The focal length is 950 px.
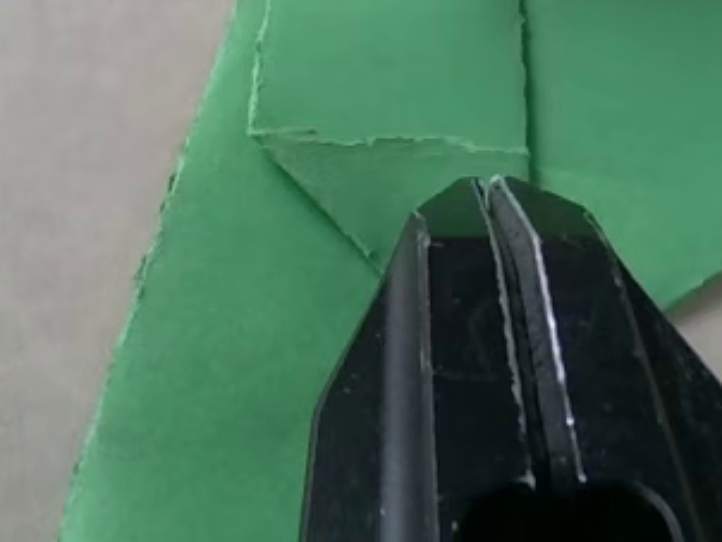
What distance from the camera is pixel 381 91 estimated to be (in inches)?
4.28

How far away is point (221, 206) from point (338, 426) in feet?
0.139

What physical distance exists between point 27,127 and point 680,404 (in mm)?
78

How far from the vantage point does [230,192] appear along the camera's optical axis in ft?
0.334

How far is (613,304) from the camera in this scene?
0.069 meters

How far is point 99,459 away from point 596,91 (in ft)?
0.235

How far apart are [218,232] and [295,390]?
0.77 inches

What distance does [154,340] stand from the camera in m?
0.095

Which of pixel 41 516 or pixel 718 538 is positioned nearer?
pixel 718 538

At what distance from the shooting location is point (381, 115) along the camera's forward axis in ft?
0.347

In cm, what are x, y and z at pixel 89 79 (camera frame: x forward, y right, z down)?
(11.1, -3.2, -2.3)

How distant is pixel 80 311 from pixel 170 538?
27mm

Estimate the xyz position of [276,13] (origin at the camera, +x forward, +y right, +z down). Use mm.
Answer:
(115, -11, -32)

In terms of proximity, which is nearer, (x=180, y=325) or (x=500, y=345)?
(x=500, y=345)

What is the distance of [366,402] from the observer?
2.54 inches

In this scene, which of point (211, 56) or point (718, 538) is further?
point (211, 56)

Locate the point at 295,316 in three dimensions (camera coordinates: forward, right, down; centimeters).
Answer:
(9.5, -0.6, 0.4)

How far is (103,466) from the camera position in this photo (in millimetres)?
89

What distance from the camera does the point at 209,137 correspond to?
0.106m

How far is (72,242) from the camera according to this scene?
102 millimetres
